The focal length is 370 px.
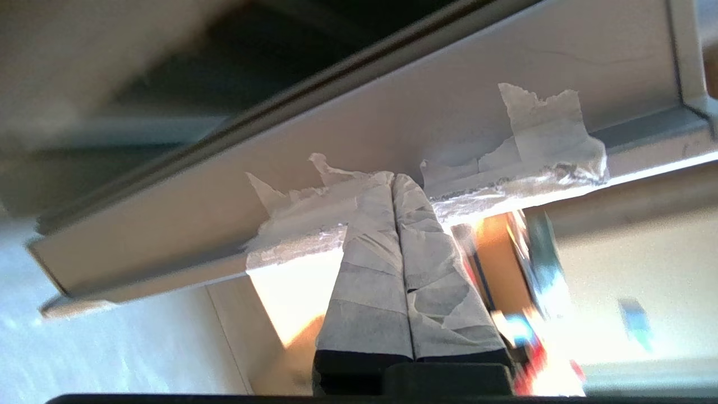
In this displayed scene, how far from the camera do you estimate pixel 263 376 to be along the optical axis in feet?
4.394

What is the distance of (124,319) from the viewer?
3.522ft

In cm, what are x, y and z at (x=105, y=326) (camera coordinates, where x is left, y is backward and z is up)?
(70.1, -102.9, -34.3)

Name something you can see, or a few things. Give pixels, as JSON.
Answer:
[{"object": "torn tape", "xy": [521, 152]}]

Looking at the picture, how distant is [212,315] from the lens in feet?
4.335

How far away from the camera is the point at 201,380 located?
1.197 m

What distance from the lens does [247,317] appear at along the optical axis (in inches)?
57.00

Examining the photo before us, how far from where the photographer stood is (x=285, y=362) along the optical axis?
4.307 feet

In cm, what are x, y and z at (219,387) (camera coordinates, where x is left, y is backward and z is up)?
(46.2, -123.1, -61.6)

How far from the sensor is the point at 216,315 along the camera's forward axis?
1.334 metres

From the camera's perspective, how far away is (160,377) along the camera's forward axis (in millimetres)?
1098

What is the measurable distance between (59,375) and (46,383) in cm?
2.8
